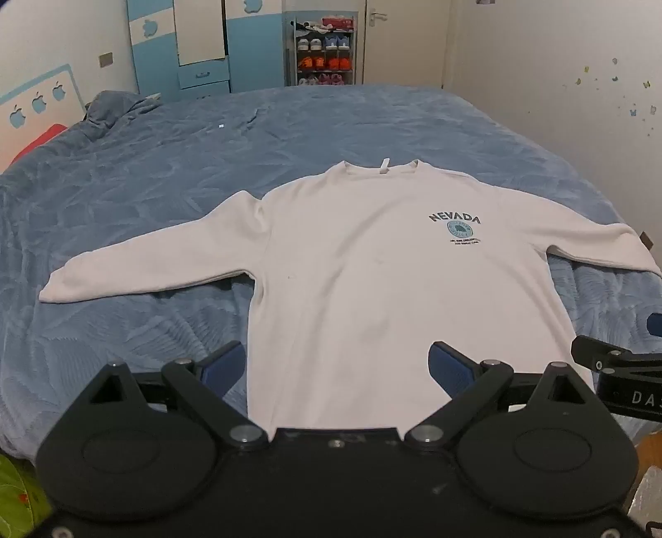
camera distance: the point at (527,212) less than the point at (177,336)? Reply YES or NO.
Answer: NO
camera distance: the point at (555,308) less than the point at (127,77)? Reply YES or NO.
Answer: YES
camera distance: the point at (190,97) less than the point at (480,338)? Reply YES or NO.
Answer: NO
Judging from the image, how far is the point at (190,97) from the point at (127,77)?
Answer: 522 mm
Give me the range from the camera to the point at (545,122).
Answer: 1423 mm
